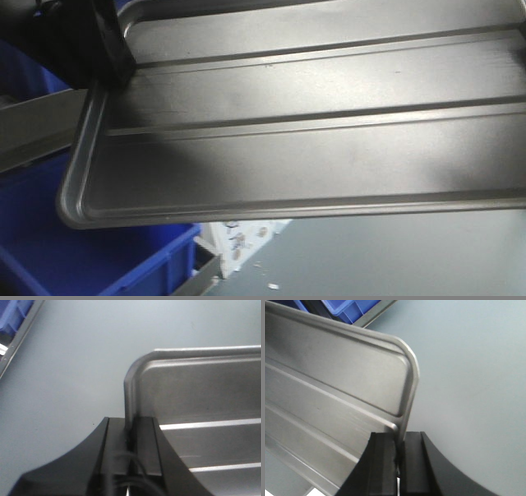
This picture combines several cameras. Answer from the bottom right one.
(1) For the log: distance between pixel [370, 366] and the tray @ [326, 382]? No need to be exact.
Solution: Close to 36 mm.
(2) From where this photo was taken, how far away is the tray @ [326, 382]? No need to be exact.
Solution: About 128 mm from the camera.
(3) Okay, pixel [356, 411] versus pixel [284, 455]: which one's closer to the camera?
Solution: Pretty sure it's pixel [356, 411].
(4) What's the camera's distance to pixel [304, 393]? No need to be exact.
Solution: The camera is 144 mm from pixel [304, 393].
